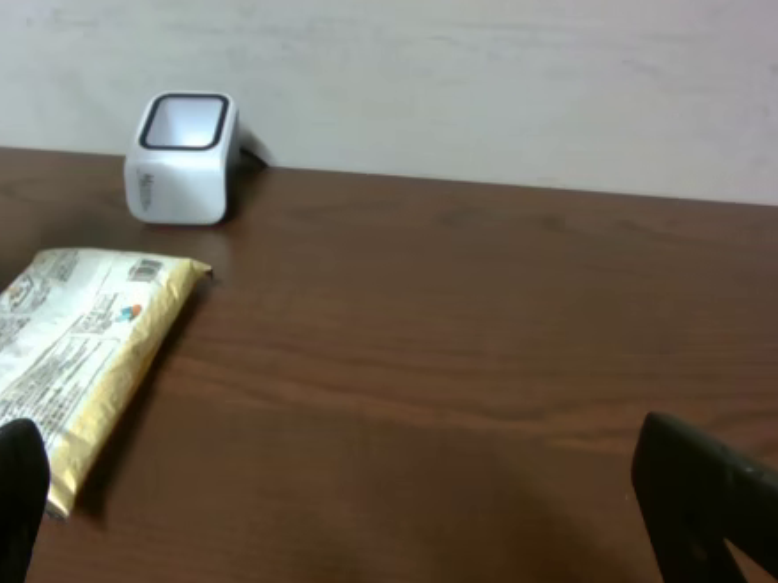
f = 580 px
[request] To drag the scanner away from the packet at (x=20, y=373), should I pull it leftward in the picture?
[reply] no
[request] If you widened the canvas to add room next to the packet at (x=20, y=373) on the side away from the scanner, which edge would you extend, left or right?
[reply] left
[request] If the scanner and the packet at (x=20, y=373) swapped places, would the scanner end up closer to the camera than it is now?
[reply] yes
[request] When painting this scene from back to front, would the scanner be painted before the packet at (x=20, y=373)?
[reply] yes
